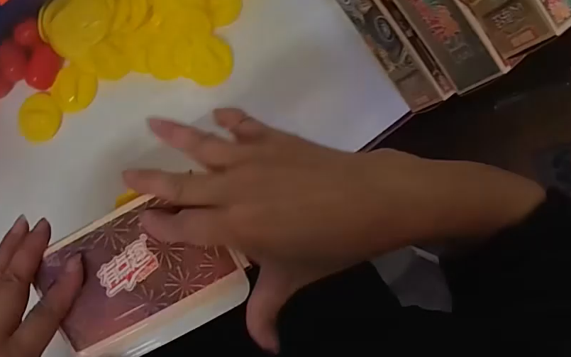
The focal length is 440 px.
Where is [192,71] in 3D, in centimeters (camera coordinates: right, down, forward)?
(-9.5, -10.7, 42.4)

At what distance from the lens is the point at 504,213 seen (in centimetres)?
25.7

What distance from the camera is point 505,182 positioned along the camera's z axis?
0.854ft

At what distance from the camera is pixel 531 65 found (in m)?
0.597

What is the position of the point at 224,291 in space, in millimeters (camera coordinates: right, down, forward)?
(-36, 67, 253)

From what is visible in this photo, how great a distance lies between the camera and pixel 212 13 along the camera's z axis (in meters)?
0.422

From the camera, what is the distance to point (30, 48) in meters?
0.377

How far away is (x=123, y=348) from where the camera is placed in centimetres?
23.8

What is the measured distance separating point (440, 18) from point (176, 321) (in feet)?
1.063

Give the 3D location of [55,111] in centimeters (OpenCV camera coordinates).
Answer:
(-24.0, -6.6, 40.5)

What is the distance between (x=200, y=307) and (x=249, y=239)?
0.262ft

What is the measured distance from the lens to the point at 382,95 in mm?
470

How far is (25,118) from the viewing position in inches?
15.61

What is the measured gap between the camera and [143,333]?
9.52 inches
